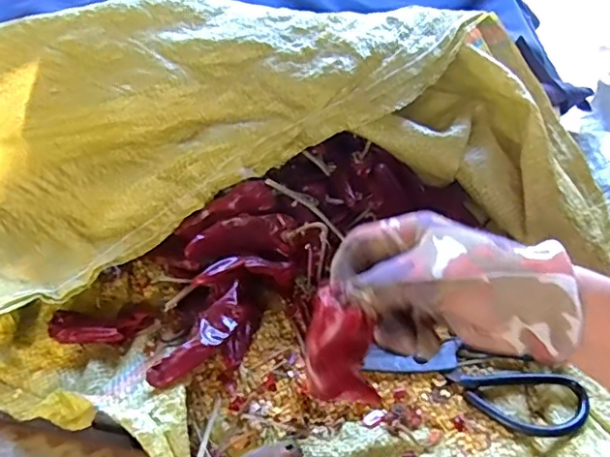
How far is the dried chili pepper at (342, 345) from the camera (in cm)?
30.7
